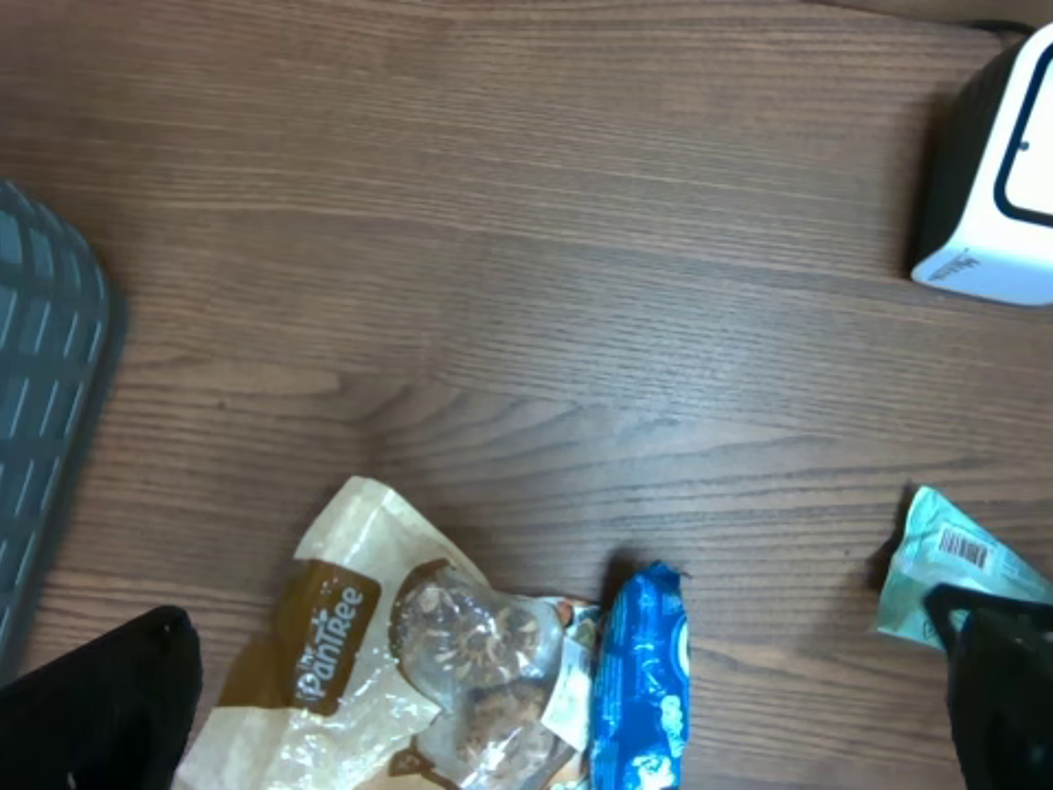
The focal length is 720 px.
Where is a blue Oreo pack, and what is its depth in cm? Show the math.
Location: (641, 676)
Endpoints: (598, 675), (688, 679)
Size in pixels = √((688 - 598)² + (679 - 675)²) = 90 px
Real size ≈ 4.4 cm
Depth = focal length × real size / size in pixels = 720 × 4.4 / 90 = 35.2 cm
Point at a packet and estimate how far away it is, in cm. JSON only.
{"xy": [409, 687], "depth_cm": 34.9}
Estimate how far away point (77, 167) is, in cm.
39.3
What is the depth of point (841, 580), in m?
0.401
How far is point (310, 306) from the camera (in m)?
0.395
